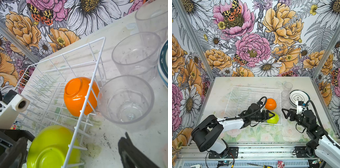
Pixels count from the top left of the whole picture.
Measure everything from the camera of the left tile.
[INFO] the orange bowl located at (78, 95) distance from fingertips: 14.6 cm
